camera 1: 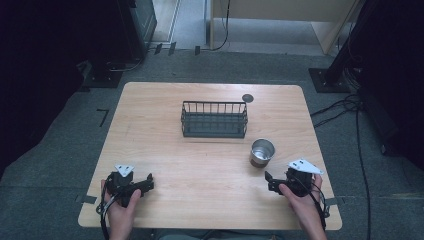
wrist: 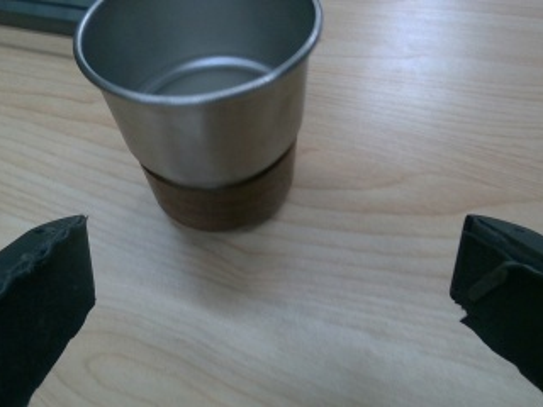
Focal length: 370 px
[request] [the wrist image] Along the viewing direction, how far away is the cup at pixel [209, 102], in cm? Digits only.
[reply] 9.7
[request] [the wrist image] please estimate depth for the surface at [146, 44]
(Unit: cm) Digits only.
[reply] 14.2
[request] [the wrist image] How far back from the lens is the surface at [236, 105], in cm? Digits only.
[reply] 10.0
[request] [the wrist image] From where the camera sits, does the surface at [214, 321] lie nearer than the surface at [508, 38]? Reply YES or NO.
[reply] YES
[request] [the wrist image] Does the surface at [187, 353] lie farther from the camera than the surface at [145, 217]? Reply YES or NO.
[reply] NO
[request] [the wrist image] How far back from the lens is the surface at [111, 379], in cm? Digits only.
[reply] 13.5
